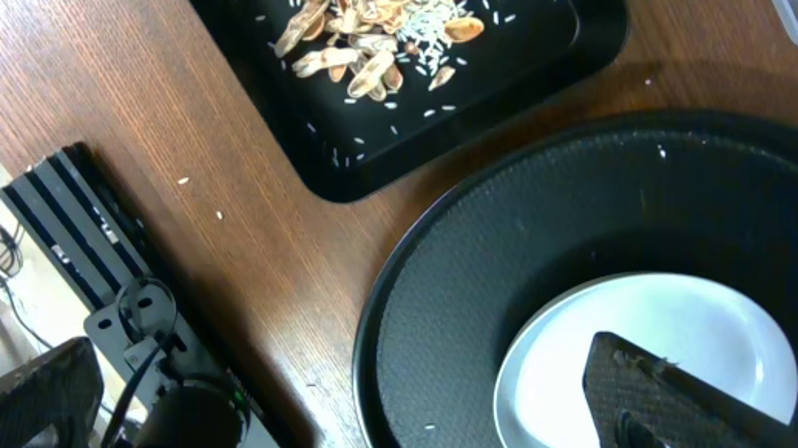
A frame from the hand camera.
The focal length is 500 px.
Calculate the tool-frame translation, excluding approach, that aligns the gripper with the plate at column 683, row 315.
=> Go 0.217 metres to the right and 0.144 metres down.
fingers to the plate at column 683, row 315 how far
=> The plate at column 683, row 315 is 0.317 metres away.
